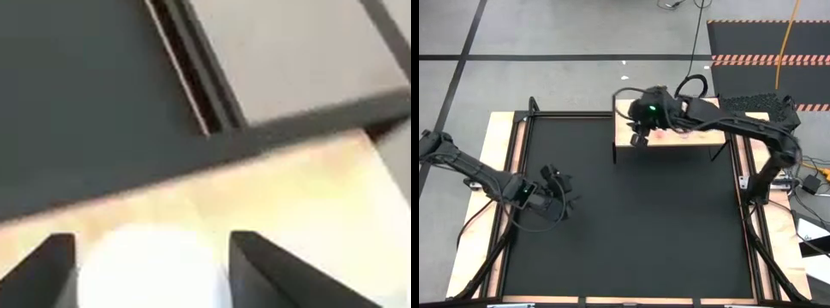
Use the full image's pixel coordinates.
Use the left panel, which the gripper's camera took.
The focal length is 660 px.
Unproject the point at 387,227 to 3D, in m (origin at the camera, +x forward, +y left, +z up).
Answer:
(0.288, -0.073, -0.030)

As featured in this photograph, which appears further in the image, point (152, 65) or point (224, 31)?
point (224, 31)

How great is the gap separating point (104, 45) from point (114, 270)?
377mm

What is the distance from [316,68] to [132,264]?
1687 millimetres

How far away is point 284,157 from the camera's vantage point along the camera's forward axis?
28.7 cm

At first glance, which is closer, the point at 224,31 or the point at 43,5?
the point at 43,5

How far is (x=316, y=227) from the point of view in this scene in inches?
10.88

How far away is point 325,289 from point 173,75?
39.7 cm

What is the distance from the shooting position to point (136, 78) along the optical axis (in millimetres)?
462

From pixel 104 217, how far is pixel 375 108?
0.115m

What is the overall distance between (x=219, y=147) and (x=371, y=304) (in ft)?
0.526

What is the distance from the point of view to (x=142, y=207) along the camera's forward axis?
0.252 metres

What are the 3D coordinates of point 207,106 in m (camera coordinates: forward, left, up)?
(0.458, 0.001, 0.033)

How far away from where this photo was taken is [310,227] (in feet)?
0.903

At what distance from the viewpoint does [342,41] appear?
6.001 ft

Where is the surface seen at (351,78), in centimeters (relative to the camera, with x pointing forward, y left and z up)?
(177.4, -36.2, 19.6)

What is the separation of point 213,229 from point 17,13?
26.9 cm

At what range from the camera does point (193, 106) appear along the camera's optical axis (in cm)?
46.7

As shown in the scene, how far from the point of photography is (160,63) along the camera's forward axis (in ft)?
1.558

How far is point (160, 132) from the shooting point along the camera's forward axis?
44.8cm
